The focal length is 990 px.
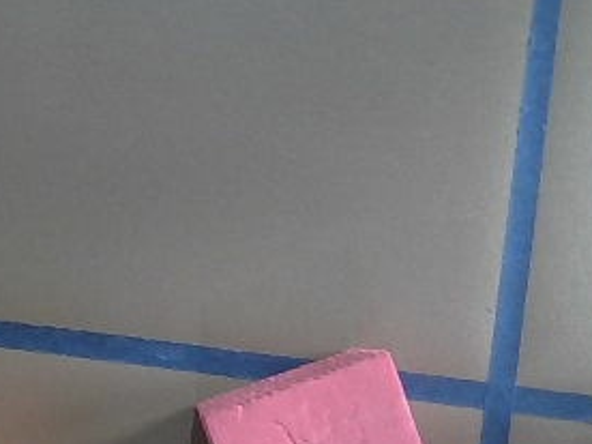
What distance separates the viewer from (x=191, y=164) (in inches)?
14.37

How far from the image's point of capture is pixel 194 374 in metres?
0.355

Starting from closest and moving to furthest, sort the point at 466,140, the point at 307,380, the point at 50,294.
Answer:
the point at 307,380 < the point at 50,294 < the point at 466,140

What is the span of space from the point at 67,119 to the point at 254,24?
7.7 cm

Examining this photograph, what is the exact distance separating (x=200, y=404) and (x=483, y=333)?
0.110 m

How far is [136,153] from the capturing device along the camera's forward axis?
363mm

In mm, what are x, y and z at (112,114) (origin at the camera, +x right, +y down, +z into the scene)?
(-67, -40, 363)

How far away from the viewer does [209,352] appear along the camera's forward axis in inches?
14.06

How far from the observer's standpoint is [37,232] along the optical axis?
1.161 ft

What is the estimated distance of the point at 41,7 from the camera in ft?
1.196

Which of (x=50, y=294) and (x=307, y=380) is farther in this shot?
(x=50, y=294)

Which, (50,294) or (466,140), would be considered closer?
(50,294)

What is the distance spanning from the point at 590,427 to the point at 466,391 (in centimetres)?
4.6

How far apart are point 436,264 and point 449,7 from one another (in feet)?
0.313

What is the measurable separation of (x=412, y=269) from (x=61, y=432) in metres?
0.141

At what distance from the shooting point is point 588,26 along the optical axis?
392mm

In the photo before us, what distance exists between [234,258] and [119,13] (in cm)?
10.0

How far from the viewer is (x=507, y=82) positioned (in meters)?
0.385

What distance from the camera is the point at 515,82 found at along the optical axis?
0.386 m

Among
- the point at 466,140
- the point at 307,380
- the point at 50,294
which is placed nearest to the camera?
the point at 307,380

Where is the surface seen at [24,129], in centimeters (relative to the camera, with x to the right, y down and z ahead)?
(-9.9, -3.4, 35.8)

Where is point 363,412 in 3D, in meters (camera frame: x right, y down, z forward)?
(0.020, 0.058, 0.304)
